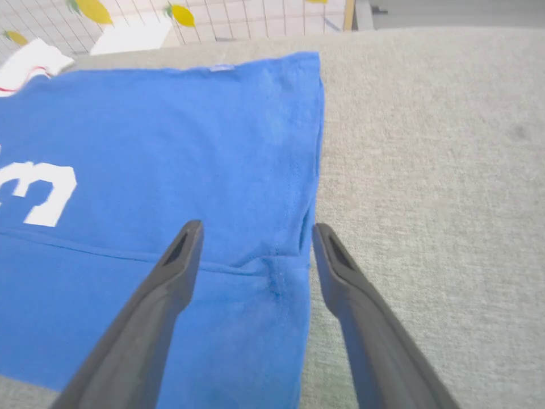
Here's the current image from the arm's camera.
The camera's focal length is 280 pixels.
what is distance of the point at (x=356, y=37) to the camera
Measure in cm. Depth: 27.8 centimetres.
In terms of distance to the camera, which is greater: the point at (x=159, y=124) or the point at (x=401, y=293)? The point at (x=159, y=124), I'd say.
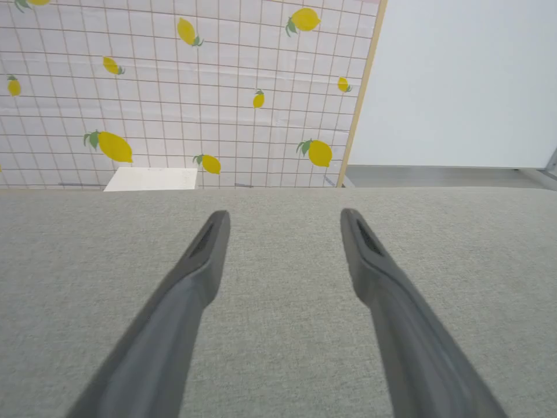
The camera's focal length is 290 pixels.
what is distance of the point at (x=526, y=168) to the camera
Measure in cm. Depth: 143.8 centimetres.
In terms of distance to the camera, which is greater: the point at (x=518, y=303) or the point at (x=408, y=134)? The point at (x=408, y=134), I'd say.
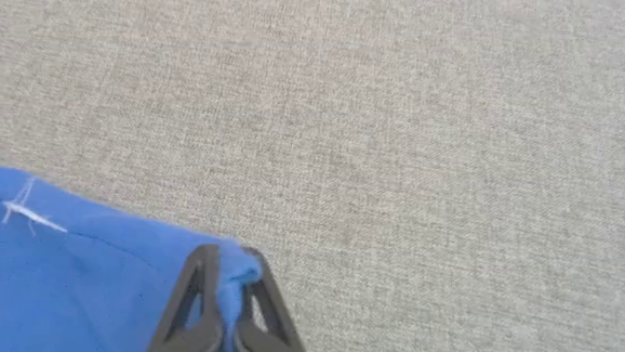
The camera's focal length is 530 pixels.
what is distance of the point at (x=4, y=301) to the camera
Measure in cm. Depth: 13.1 centimetres.
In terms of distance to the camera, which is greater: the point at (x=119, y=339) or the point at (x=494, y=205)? The point at (x=494, y=205), I'd say.
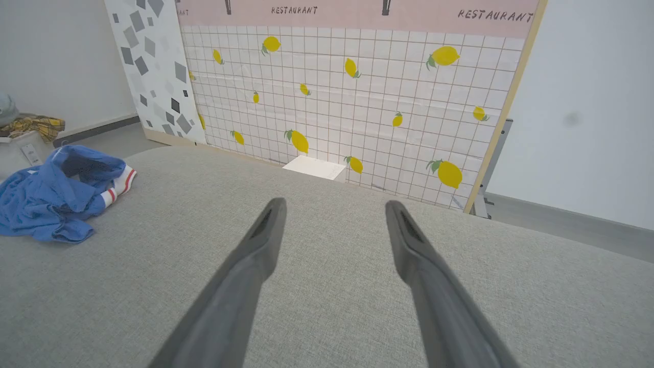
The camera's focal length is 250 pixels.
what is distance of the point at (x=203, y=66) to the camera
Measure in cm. Depth: 111.1 centimetres.
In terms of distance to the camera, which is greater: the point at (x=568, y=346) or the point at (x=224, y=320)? The point at (x=568, y=346), I'd say.
